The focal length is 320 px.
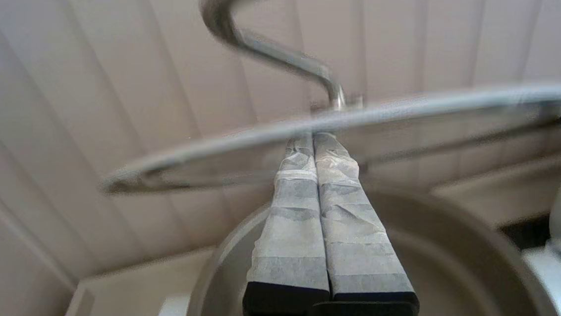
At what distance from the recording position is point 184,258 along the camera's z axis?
49.0 centimetres

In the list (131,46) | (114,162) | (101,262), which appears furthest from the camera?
(101,262)

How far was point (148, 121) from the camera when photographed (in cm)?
39.8

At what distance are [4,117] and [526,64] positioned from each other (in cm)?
65.0

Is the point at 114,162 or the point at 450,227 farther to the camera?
the point at 114,162

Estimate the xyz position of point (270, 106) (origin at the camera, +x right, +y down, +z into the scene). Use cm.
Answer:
(-1.3, -6.5, 41.3)

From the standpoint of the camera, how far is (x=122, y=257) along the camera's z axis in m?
0.51

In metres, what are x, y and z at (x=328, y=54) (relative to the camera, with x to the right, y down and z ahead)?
(0.057, -0.123, 0.386)

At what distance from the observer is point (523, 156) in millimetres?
490

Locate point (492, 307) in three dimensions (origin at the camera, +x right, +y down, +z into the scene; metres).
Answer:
(0.209, 0.148, 0.312)

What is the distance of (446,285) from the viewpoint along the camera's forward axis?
1.162 feet

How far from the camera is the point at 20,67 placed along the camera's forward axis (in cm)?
34.3

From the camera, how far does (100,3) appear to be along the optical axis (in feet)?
1.06

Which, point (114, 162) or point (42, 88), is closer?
point (42, 88)

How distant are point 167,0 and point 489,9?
0.37 metres

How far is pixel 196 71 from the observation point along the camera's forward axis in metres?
0.37

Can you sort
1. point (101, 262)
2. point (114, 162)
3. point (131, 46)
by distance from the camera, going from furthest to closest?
point (101, 262), point (114, 162), point (131, 46)

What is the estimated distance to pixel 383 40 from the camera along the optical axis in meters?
0.39

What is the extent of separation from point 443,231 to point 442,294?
7.0cm

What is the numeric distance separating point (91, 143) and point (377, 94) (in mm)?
369

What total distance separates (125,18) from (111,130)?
0.14 meters

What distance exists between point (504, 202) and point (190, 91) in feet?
1.54

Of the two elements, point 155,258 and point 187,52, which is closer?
point 187,52
